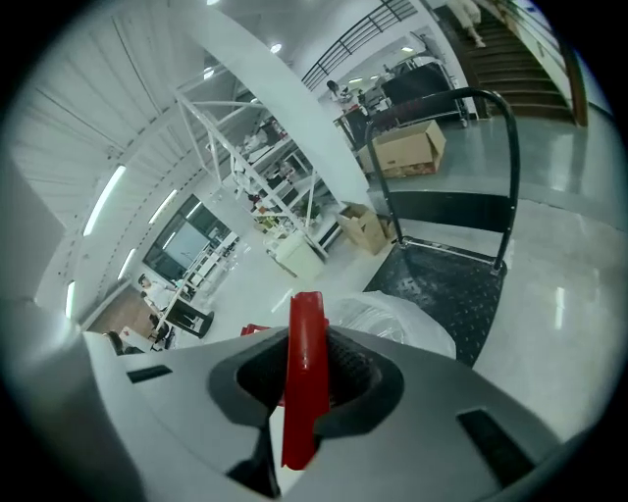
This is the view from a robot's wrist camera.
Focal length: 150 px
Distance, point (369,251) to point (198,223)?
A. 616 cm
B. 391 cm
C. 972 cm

A

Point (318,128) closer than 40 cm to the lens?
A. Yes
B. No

B

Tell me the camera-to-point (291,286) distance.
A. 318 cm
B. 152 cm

B

